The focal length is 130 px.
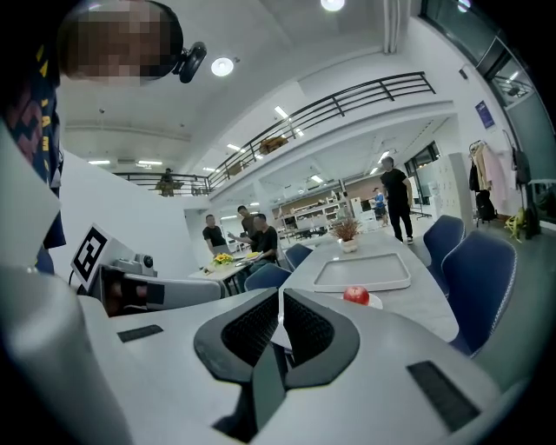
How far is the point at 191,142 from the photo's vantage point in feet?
12.994

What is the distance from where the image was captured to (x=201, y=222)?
4.531 m

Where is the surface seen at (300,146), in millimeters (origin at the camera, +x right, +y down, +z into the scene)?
(461, -1752, 2671)

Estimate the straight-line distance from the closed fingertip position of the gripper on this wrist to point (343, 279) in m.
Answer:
0.551

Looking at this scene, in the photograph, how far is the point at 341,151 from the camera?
315.3 centimetres

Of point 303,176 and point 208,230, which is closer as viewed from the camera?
point 208,230

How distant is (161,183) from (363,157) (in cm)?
692.6

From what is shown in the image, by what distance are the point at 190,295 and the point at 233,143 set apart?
5.747 metres

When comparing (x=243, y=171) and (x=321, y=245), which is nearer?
(x=321, y=245)

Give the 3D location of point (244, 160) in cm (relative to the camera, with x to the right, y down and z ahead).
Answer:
(-109.5, -200.7, 379.0)

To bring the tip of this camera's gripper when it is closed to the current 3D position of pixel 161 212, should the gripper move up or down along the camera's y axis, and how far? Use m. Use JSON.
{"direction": "up", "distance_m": 0.282}

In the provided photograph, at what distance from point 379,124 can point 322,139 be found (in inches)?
47.35

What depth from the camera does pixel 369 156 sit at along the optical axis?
358.1cm

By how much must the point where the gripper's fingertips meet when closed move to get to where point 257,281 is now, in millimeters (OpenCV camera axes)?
(-119, 272, 605)

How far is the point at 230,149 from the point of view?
4753mm

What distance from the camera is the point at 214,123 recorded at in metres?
3.493

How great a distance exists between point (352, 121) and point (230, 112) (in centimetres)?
354.2

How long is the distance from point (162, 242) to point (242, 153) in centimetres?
326.5

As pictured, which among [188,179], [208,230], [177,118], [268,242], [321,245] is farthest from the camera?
[188,179]

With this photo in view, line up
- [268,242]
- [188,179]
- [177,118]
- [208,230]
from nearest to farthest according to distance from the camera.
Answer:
[268,242] < [208,230] < [177,118] < [188,179]

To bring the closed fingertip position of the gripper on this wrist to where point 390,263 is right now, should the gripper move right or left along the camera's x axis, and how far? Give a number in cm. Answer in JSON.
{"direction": "right", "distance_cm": 51.8}

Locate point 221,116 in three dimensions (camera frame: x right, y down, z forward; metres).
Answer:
(-1.851, -3.460, 3.316)

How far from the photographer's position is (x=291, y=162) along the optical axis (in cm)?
296.0

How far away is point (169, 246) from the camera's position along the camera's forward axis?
198.8 centimetres

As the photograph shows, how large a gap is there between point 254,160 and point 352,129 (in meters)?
2.630

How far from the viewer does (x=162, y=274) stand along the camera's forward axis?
1.684m
